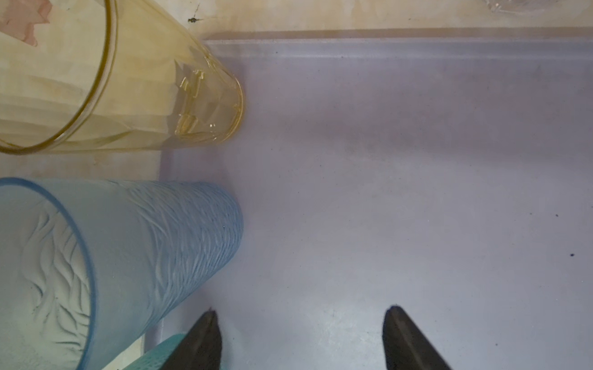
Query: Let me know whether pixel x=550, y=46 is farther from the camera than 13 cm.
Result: yes
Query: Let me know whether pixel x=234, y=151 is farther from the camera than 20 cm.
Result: yes
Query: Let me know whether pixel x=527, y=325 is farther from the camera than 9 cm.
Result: yes
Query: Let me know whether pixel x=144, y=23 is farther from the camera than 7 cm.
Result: yes
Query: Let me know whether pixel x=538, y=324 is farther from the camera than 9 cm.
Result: yes
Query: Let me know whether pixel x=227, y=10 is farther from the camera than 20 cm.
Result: yes
